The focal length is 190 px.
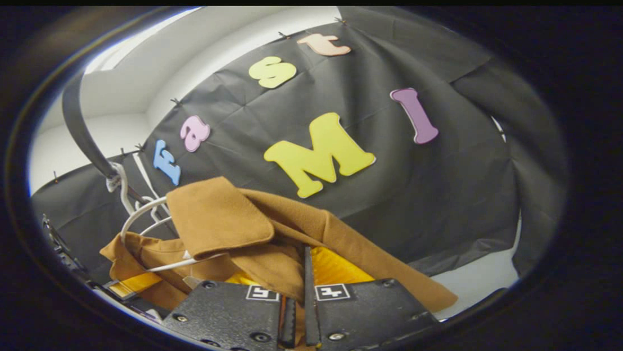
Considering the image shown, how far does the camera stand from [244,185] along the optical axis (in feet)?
3.078

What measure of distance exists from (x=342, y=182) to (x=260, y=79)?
69.1 cm

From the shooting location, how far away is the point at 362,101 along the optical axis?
717 millimetres

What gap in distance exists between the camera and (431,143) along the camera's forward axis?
69.6 cm

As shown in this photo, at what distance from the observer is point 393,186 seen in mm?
778

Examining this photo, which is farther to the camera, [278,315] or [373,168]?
[373,168]

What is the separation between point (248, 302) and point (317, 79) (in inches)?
34.25

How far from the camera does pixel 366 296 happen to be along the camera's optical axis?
65mm

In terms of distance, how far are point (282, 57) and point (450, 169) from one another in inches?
38.98

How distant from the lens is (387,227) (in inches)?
32.75

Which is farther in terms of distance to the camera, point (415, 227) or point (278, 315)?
point (415, 227)

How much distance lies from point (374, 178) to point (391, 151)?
0.505 feet

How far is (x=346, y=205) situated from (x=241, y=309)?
2.683ft

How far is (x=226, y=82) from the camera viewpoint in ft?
2.710

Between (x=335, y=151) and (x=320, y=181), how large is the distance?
16.8cm

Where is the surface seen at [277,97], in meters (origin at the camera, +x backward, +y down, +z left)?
(-0.791, -0.418, 0.147)

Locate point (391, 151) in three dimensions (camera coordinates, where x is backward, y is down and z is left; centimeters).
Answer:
(-74.1, -12.2, -34.2)

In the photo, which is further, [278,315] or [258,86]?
[258,86]

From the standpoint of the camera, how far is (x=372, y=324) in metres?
0.045

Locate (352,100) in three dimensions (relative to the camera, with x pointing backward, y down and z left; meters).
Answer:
(-0.723, -0.362, -0.181)

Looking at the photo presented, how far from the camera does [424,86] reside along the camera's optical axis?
25.37 inches
